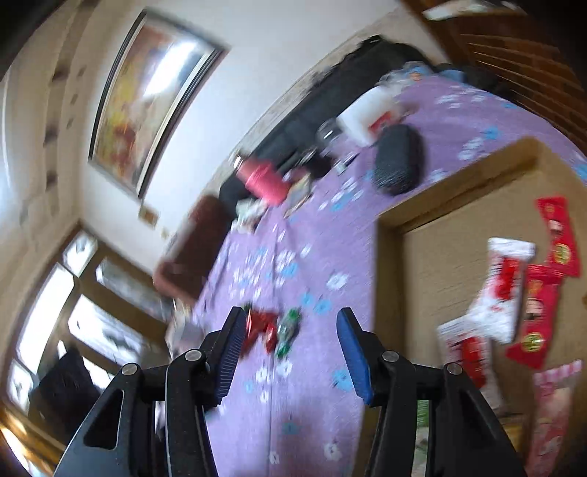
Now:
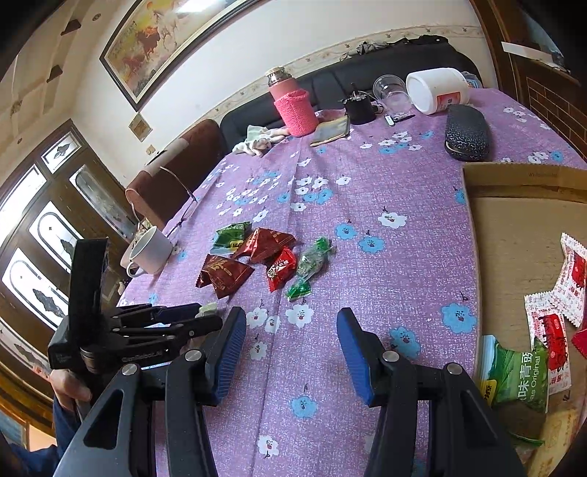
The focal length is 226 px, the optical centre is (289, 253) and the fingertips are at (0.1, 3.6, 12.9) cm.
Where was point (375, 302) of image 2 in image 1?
[326, 352]
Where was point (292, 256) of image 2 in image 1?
[276, 325]
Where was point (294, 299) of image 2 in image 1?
[281, 358]
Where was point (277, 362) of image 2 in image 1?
[274, 402]
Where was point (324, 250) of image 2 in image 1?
[294, 317]
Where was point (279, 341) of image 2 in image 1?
[274, 389]
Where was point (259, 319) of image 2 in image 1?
[263, 375]
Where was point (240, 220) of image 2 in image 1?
[244, 300]
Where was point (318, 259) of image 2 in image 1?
[291, 326]
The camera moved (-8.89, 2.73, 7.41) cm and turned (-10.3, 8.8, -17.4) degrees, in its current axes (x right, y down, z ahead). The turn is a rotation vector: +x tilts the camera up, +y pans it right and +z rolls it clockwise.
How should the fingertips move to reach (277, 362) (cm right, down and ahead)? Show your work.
Same point in image 1: (274, 402)
Lens distortion: too large to triangulate
Depth by eye ≈ 16.9 cm
Right of the camera ≈ -1.0 cm
Down from the camera ≈ 8.9 cm
Offset = (right, down, depth) − fingertips = (-1.0, 8.9, 16.9) − (0.1, 3.6, 12.9) = (-1.1, 5.3, 4.0) cm
If I closed now, would that point be between the fingertips? no
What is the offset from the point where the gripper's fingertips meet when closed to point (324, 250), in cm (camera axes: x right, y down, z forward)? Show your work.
Same point in image 1: (294, 317)
Lens distortion: small
Without the rotation = (294, 317) rotated by (10.3, -8.8, 17.4) degrees = (247, 269)
Disparity in x = 247 − 324 = -77 px
Pixels from centre = 247 − 289 = -42 px
Depth = (focal length × move right − pixels from centre × move ahead) / disparity = (226 × (-8.89) − (-42) × 7.41) / (-77) = (-2009.14 − (-311.22)) / (-77) = -1697.92 / (-77) = 22.1 cm
Right of the camera = (x − centre x) × depth / focal length = (324 − 289) × 22.1 / 226 = 3.4 cm
Down from the camera = (y − centre y) × depth / focal length = (250 − 253) × 22.1 / 226 = -0.3 cm
Offset = (right, down, depth) − fingertips = (3.4, -0.3, 22.1) − (0.1, 3.6, 12.9) = (3.3, -3.9, 9.2) cm
If I closed now, would that point be between the fingertips? no
